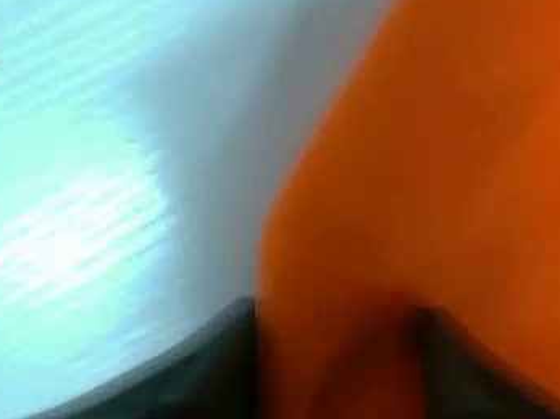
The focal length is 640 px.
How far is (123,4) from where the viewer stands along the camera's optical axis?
0.139 meters

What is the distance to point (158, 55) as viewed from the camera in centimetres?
14.0

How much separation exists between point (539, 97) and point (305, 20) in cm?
5.2

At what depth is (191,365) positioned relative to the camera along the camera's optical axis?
0.104 metres

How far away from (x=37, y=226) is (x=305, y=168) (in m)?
0.064

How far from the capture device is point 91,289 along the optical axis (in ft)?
0.497

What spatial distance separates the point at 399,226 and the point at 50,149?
7.8cm

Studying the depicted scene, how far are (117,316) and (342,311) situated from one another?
0.057 metres

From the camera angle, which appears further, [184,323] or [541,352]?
[184,323]

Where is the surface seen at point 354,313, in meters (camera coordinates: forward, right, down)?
(0.128, 0.015, 0.021)

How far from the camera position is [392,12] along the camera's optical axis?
12.6cm

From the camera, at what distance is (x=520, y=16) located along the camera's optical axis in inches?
4.91

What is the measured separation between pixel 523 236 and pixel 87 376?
0.107 m

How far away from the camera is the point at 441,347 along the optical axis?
0.360 ft

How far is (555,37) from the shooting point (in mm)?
126

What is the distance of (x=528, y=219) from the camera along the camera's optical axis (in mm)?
129

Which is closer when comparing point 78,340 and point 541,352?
point 541,352

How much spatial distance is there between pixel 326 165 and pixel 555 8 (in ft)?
0.188

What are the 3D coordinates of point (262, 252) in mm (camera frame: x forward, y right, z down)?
(130, -3, 9)

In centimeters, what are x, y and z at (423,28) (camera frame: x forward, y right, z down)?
(12.5, 2.8, -3.6)

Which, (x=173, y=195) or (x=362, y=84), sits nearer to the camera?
(x=362, y=84)
